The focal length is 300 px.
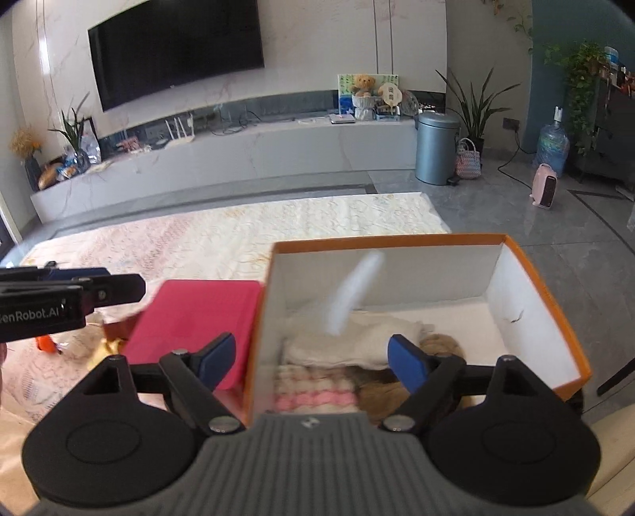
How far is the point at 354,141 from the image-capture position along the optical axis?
1.618 m

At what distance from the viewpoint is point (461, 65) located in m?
1.455

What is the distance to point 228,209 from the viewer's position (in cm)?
65.1

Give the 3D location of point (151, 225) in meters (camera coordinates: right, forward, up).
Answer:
(-0.388, 0.631, 0.105)

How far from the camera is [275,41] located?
139.3 cm

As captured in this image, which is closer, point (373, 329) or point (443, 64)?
point (373, 329)

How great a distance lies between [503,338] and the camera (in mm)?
322

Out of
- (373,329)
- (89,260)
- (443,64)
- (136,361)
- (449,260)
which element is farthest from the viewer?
(443,64)

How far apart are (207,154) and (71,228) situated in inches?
48.27

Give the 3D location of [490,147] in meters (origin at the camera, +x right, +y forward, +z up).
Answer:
(1.339, 1.835, 0.922)

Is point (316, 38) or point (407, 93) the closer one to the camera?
point (316, 38)

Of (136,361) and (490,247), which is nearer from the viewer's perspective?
(136,361)

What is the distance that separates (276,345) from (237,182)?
1632mm

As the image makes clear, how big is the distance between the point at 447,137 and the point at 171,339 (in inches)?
63.44

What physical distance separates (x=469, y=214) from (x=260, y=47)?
1.476 meters

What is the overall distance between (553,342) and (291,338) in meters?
0.291

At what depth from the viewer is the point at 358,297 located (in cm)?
37.0

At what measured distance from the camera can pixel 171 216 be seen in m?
0.654

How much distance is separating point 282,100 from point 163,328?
6.036 ft

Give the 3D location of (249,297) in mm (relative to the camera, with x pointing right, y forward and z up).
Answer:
(-59, 268, -26)

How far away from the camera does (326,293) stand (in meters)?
0.365

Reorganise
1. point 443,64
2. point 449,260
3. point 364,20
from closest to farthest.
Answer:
point 449,260 < point 364,20 < point 443,64

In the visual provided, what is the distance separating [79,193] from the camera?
169.5cm
